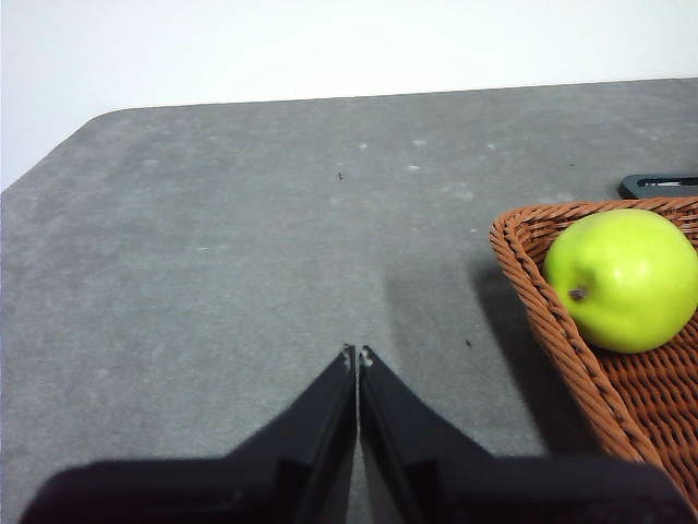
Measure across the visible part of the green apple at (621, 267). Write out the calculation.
True span ≈ 7.2 cm
Edges: (586, 215), (670, 338)
Apparent span = √((670 − 586)² + (338 − 215)²) = 149 px
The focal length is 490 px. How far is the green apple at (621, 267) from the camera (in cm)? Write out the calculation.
Depth = focal length × true span / apparent span = 490 × 7.2 / 149 = 23.7 cm
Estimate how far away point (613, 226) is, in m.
0.244
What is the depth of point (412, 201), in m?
0.451
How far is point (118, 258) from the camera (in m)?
0.389
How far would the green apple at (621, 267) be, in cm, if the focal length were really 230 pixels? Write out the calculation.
Depth = focal length × true span / apparent span = 230 × 7.2 / 149 = 11.1 cm
